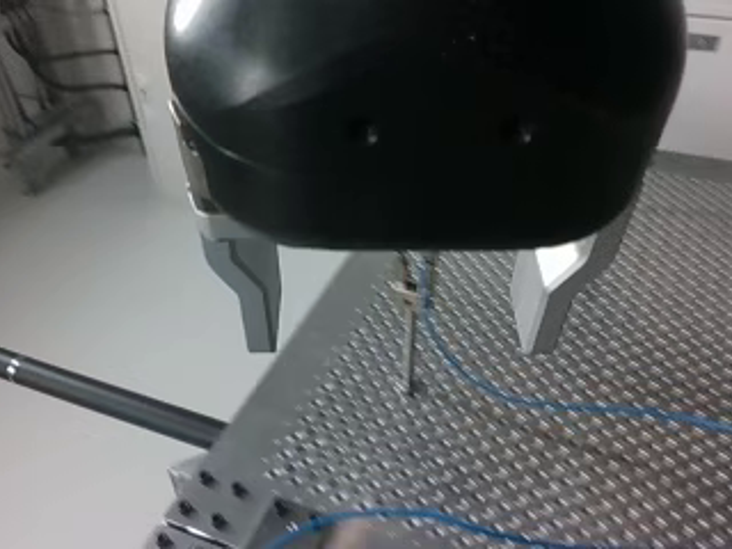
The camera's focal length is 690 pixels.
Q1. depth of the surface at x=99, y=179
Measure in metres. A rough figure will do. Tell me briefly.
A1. Looks like 2.3m.

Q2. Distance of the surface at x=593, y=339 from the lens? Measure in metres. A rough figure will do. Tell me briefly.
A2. Depth: 0.7m.

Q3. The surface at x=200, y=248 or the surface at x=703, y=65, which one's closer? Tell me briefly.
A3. It looks like the surface at x=703, y=65 is nearer.

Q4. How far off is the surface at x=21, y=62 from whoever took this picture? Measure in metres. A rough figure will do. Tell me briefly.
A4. Estimated at 2.1m.

